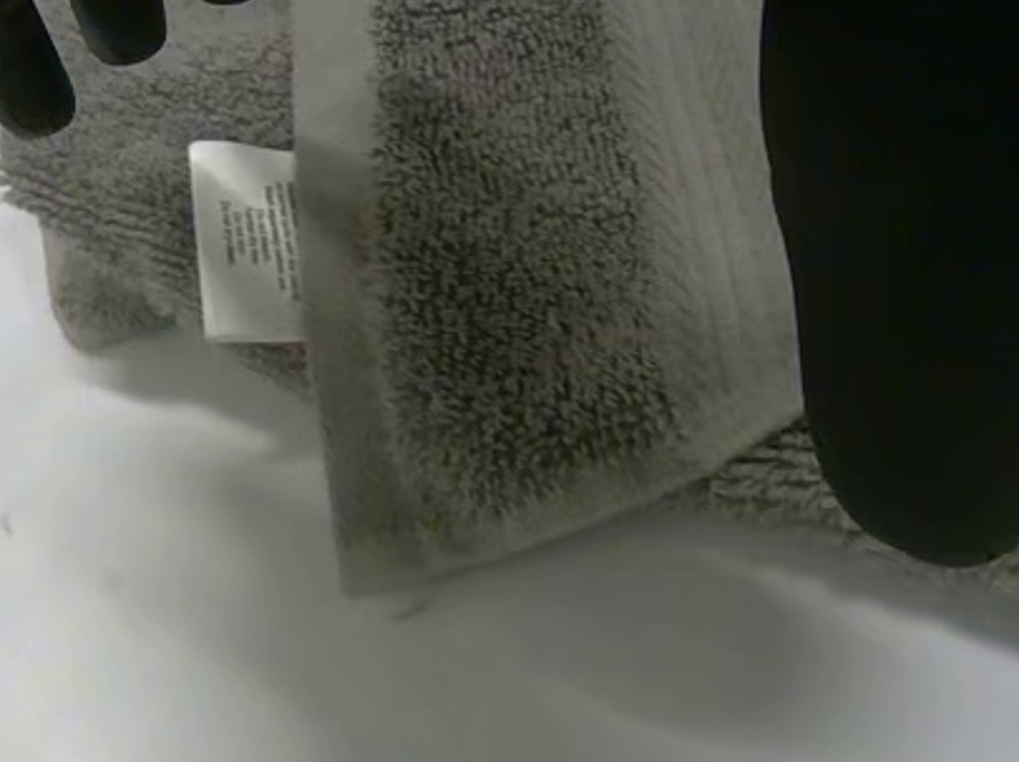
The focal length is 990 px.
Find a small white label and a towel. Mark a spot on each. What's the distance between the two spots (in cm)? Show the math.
Small white label: at (247, 212), depth ~ 20.0 cm
Towel: at (549, 350), depth ~ 17.1 cm
Gap across the image ~ 6.4 cm
Depth gap = 20.0 - 17.1 = 2.9 cm
Straight-line distance = sqrt(gap across the image**2 + depth gap**2) = sqrt(6.4**2 + 2.9**2) = 7.0 cm
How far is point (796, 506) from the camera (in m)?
0.147
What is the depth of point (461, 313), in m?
0.179
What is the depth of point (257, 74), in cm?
22.3
